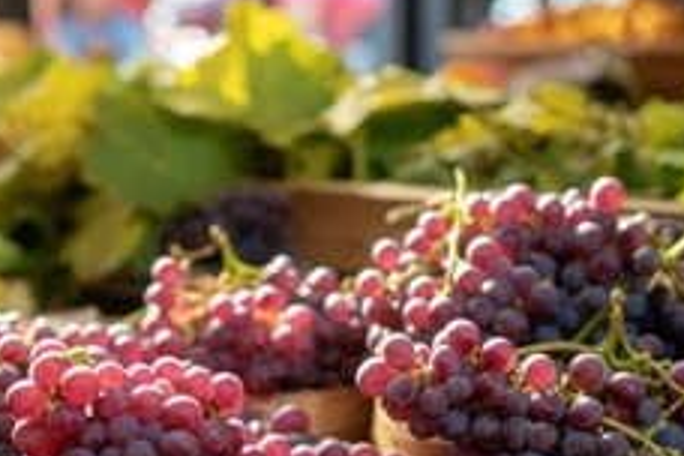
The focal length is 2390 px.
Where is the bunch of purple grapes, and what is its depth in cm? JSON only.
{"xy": [655, 274], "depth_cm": 119.0}
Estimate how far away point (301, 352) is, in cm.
126.2
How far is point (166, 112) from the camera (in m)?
1.704
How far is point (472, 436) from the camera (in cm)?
108.3
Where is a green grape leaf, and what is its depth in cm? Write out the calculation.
Location: (259, 76)
Edges: (157, 85), (349, 76)
Apparent size = sqrt((349 - 157)^2 + (85 - 76)^2) = 192 px
Actual size ≈ 13.7 cm
Depth = focal length * actual size / apparent size = 2390 * 13.7 / 192 = 170.5 cm
